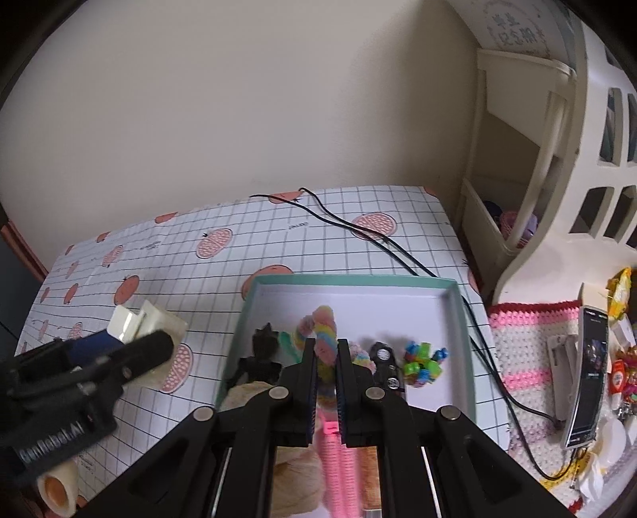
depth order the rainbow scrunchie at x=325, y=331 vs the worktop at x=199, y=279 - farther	worktop
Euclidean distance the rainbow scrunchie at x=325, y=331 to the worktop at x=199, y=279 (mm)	284
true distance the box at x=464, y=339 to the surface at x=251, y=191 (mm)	469
